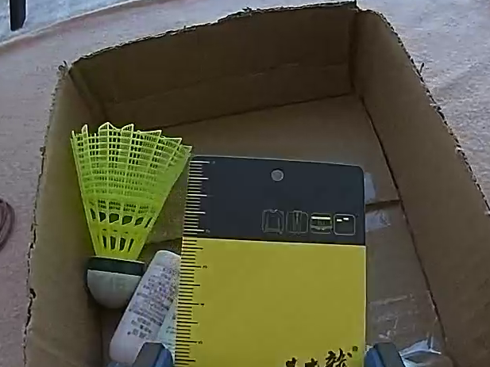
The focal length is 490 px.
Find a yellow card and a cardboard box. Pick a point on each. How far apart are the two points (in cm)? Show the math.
Yellow card: at (272, 361), depth: about 12.2 cm
Cardboard box: at (471, 235), depth: about 17.9 cm
Offset across the image: about 8.4 cm
Depth offset = 17.9 - 12.2 = 5.7 cm
Straight-line distance = sqrt(offset across the image^2 + depth offset^2) = sqrt(8.4^2 + 5.7^2) = 10.2 cm
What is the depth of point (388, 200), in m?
0.242
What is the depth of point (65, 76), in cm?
23.2
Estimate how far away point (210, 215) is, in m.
0.132
